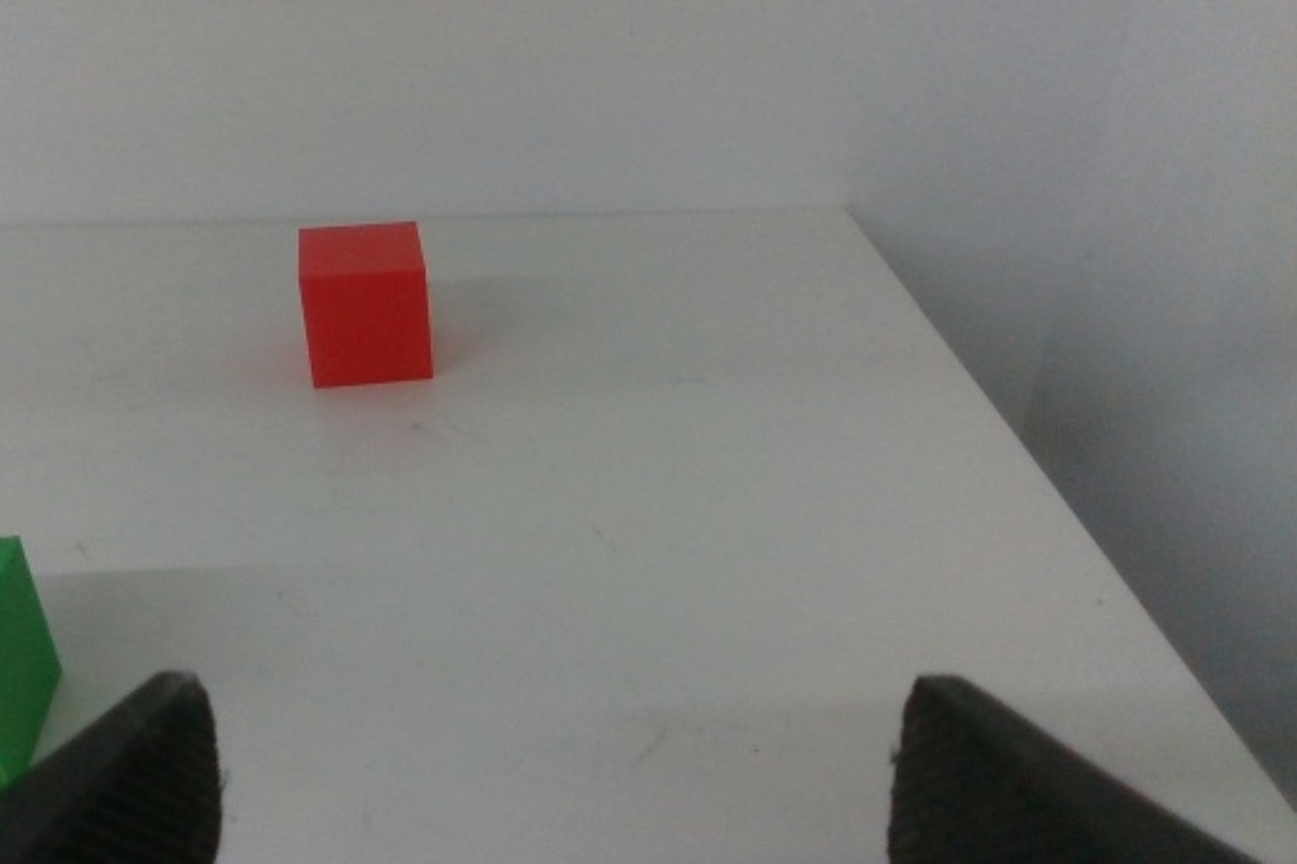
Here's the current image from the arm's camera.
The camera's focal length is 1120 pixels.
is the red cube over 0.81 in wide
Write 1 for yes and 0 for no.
1
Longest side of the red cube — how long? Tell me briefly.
Looks like 2.7 in.
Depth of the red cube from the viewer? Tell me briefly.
Roughly 18.0 in from the viewpoint.
